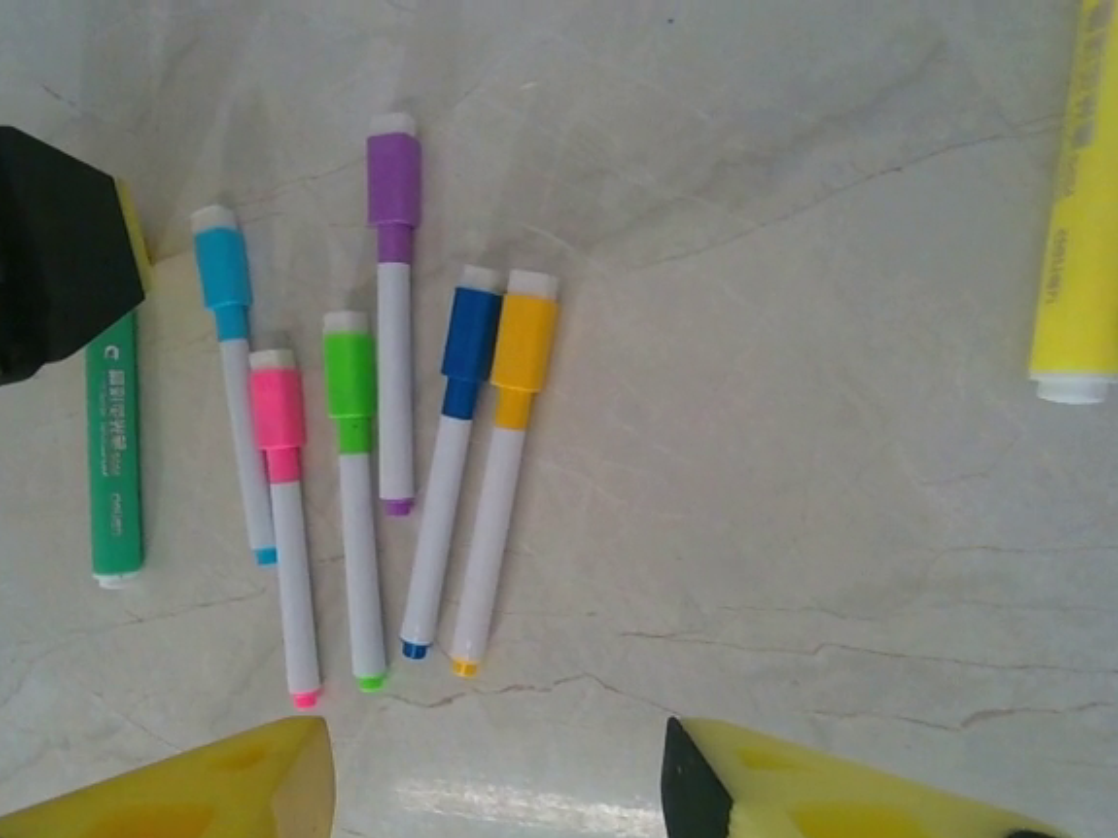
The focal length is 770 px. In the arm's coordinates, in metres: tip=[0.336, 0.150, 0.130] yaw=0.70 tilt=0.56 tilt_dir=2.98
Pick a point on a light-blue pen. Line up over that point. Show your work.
Light-blue pen: pixel (238, 389)
Spot straight below the gripper: (667, 581)
Offset right in the picture ≈ -0.132 m
Offset up in the picture ≈ 0.055 m
Picture right, in the arm's axes = (cos(yaw), sin(yaw)) = (cos(0.70), sin(0.70)) = (0.765, 0.644)
Picture up, in the arm's axes = (-sin(yaw), cos(yaw)) = (-0.644, 0.765)
Move = offset right × picture right + offset up × picture up = -0.132 × (0.765, 0.644) + 0.055 × (-0.644, 0.765) = (-0.136, -0.043) m
New position = tip + move = (0.336, 0.150) + (-0.136, -0.043) = (0.200, 0.107) m
Distance to move = √((-0.136)² + (-0.043)²) = 0.143 m
Lined up before moving (within 0.02 m)? 0.143 ≥ 0.02, so no
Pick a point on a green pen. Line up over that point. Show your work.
Green pen: pixel (117, 469)
Spot straight below the gripper: (667, 581)
Offset right in the picture ≈ -0.187 m
Offset up in the picture ≈ 0.029 m
Picture right, in the arm's axes = (cos(yaw), sin(yaw)) = (cos(0.70), sin(0.70)) = (0.765, 0.644)
Picture up, in the arm's axes = (-sin(yaw), cos(yaw)) = (-0.644, 0.765)
Move = offset right × picture right + offset up × picture up = -0.187 × (0.765, 0.644) + 0.029 × (-0.644, 0.765) = (-0.162, -0.098) m
New position = tip + move = (0.336, 0.150) + (-0.162, -0.098) = (0.174, 0.052) m
Distance to move = √((-0.162)² + (-0.098)²) = 0.189 m
Lined up before moving (within 0.02 m)? 0.189 ≥ 0.02, so no
